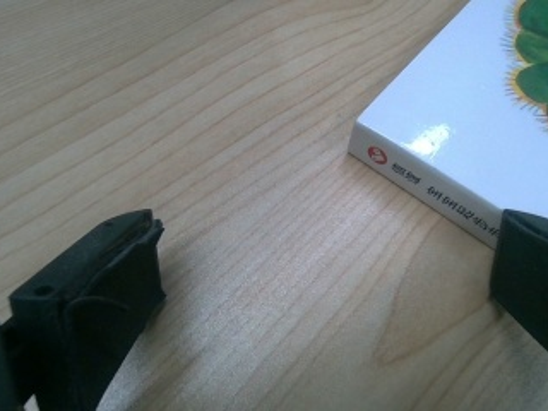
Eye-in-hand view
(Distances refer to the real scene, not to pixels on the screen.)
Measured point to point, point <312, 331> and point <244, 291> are two centimetres apart.
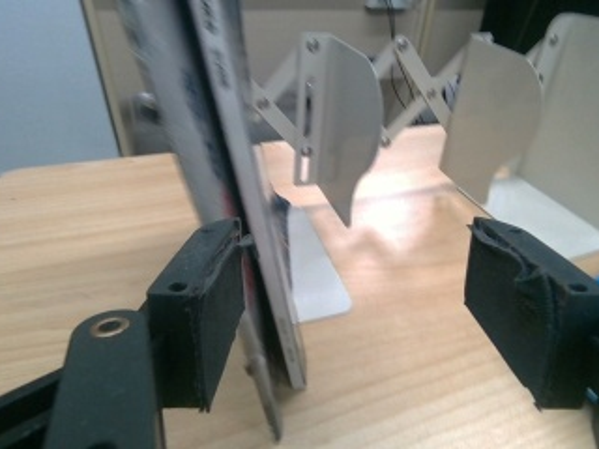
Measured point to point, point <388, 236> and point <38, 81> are one hundred thirty-nine centimetres apart.
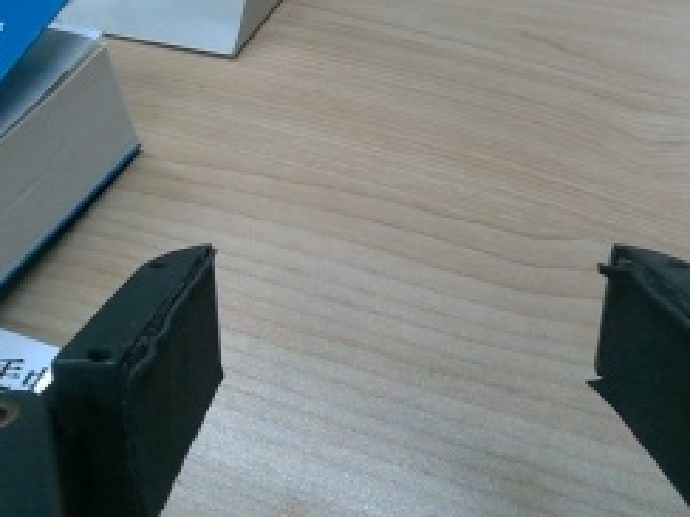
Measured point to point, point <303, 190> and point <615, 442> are eleven centimetres apart.
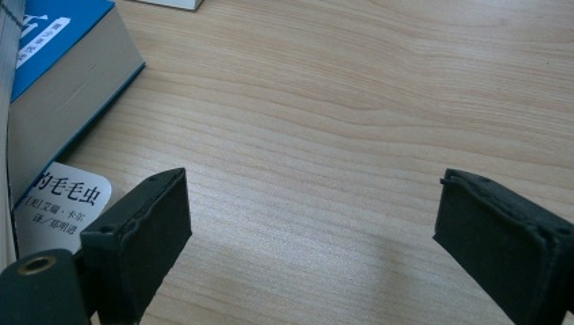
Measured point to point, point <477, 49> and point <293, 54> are eleven centimetres apart.
